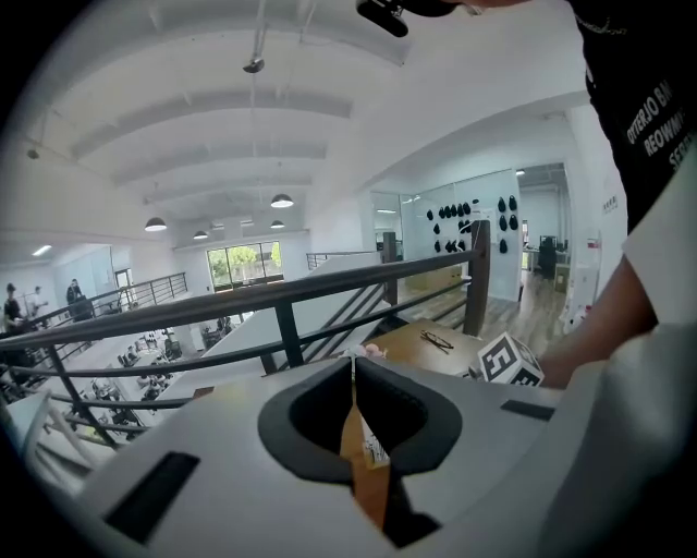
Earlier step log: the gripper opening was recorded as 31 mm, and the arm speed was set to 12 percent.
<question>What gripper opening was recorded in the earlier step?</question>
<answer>31 mm.</answer>
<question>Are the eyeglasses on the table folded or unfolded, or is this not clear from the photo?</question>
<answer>The photo does not show clearly whether the eyeglasses are folded or unfolded.</answer>
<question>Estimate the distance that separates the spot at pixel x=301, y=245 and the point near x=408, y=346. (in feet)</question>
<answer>19.7</answer>
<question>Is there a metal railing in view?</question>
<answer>Yes, there is.</answer>
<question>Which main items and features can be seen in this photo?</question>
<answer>The photo shows a dark railing, a pair of glasses, a cube with black and white markers, hanging lamps, a window, black objects mounted on a wall, and several people.</answer>
